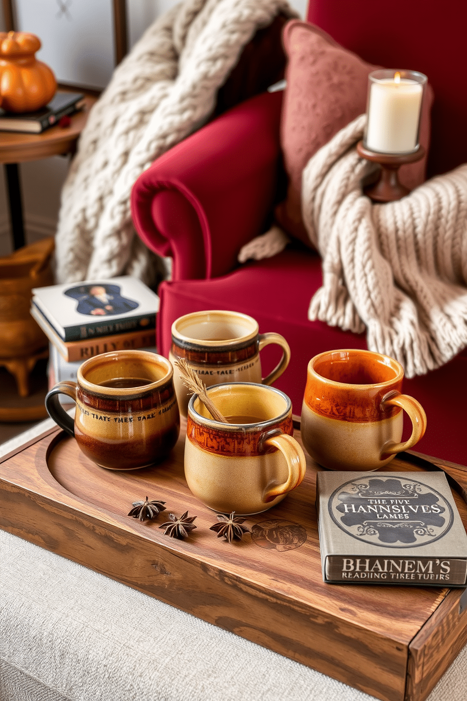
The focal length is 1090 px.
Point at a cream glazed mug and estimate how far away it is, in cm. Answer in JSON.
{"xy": [242, 449], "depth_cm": 107.6}
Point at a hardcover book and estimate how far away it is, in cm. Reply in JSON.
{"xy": [97, 307], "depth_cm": 169.9}
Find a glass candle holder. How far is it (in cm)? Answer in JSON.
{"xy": [393, 110], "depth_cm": 155.5}
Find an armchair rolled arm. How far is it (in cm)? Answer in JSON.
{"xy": [211, 191], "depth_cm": 159.0}
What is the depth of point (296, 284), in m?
1.60
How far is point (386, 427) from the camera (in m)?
1.14
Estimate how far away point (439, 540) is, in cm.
105.4
